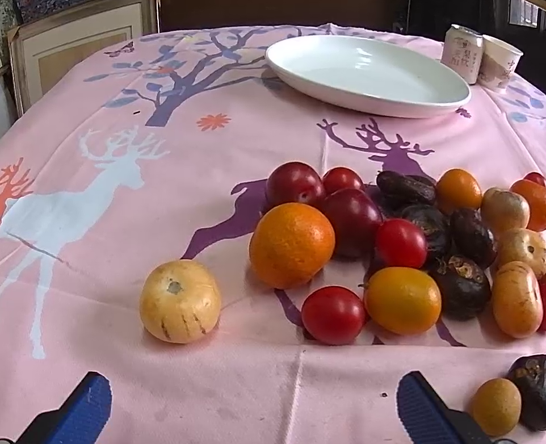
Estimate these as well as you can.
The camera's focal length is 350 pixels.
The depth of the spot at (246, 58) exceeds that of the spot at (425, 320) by 12.4 inches.
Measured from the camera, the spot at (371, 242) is 7.8 inches away.
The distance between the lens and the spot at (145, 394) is 5.7 inches.
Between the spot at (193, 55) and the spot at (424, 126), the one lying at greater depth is the spot at (193, 55).
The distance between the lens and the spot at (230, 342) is 6.6 inches.
